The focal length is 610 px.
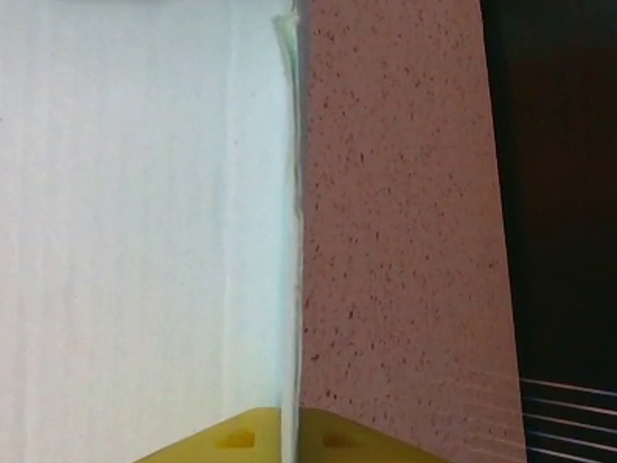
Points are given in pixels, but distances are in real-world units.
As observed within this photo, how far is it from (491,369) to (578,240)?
117mm

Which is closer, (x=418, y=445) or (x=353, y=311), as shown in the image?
(x=353, y=311)

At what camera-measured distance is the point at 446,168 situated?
366mm

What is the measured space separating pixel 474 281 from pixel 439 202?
0.082 m

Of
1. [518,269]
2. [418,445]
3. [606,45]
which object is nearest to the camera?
[418,445]

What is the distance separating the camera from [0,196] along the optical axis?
0.143 meters

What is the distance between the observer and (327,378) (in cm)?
26.4

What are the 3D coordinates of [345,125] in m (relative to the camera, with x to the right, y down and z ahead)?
(0.016, -0.047, 0.268)

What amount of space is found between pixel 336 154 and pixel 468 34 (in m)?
0.180

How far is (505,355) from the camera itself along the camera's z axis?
47.7 centimetres

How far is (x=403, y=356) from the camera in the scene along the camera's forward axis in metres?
0.326

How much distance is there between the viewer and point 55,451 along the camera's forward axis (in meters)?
0.156

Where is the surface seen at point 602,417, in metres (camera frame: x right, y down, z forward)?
(0.240, 0.152, 0.510)

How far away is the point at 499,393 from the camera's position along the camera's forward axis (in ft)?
1.539

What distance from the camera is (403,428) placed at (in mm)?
330

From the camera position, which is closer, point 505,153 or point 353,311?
point 353,311

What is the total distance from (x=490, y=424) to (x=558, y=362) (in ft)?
0.326

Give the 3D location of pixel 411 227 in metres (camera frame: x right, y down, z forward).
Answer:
(0.054, -0.002, 0.328)

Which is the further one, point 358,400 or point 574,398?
point 574,398

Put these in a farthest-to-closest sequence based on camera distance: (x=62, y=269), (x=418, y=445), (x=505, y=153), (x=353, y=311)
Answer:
(x=505, y=153), (x=418, y=445), (x=353, y=311), (x=62, y=269)

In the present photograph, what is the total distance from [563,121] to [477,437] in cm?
22.9

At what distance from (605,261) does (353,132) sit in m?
0.279

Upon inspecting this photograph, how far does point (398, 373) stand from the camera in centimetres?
32.2
